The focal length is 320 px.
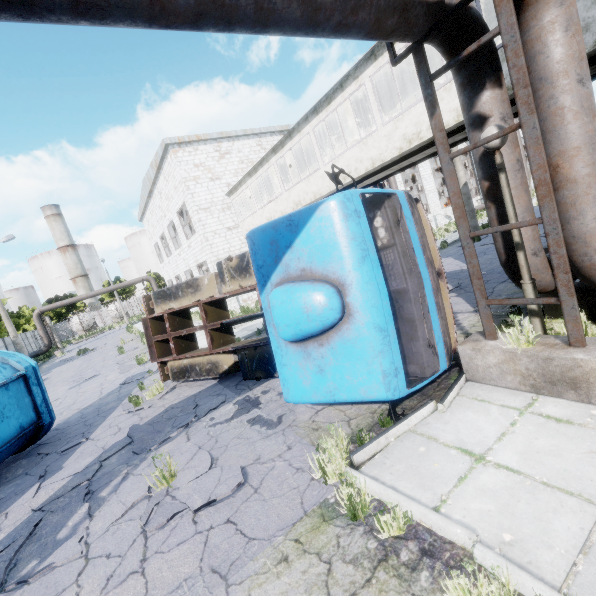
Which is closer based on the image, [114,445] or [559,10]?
[559,10]

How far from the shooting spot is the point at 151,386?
9383 millimetres

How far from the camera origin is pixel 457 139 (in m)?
10.9

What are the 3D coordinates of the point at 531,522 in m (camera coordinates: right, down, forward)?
(1.95, 1.88, 2.77)

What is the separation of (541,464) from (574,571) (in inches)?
41.5

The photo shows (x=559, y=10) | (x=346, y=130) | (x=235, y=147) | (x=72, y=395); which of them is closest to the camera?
(x=559, y=10)

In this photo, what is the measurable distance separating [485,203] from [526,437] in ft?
11.0

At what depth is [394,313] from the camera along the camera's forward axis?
515 cm

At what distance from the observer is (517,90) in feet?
11.6

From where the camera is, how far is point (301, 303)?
420cm

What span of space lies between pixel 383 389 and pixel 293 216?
102 inches

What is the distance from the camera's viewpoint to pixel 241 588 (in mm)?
2970

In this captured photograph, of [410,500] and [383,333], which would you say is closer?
[410,500]

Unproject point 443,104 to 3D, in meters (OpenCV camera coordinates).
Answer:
(3.80, -5.08, 8.45)

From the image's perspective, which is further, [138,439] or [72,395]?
[72,395]

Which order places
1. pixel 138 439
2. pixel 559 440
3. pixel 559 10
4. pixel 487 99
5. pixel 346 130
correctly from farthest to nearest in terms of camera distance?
pixel 346 130 > pixel 138 439 > pixel 487 99 > pixel 559 10 > pixel 559 440

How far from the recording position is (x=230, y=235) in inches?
815

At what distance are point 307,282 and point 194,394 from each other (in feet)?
18.8

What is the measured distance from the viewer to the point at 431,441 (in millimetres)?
4046

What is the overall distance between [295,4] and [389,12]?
1.28m

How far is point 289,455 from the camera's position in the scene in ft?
15.3

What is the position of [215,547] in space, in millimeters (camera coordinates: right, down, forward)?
(-908, 2718, 3498)

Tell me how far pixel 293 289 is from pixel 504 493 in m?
3.04
